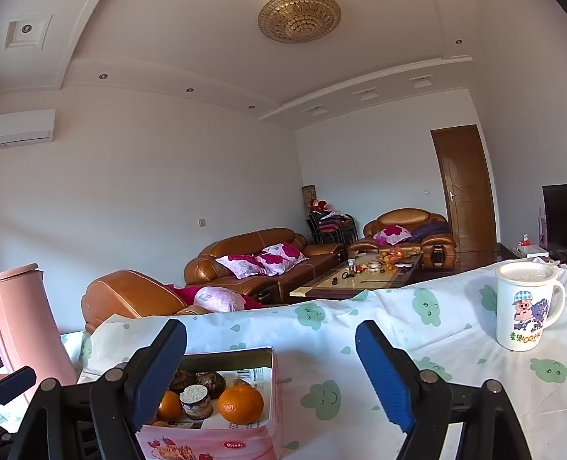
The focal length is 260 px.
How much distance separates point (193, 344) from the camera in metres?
0.34

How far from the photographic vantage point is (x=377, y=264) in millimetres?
2102

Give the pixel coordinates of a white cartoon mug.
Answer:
[526,304]

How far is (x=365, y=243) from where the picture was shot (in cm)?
355.3

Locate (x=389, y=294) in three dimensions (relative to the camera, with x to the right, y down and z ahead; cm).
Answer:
(16.6, 9.7, 36.3)

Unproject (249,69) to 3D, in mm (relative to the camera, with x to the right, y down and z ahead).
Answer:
(-400, -2046, 2746)

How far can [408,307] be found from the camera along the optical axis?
332 millimetres

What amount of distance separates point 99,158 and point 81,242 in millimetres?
880

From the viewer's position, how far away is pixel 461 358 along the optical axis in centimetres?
23.1

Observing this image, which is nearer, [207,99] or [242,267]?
[242,267]

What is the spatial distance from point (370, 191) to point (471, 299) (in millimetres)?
4296

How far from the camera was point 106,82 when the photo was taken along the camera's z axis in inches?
78.44

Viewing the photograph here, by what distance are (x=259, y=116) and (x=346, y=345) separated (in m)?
4.47

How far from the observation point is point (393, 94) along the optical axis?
3.67 m

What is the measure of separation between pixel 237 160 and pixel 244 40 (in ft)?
6.04

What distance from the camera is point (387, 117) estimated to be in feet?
13.20

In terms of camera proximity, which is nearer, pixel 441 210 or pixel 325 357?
pixel 325 357

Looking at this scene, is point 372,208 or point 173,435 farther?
point 372,208
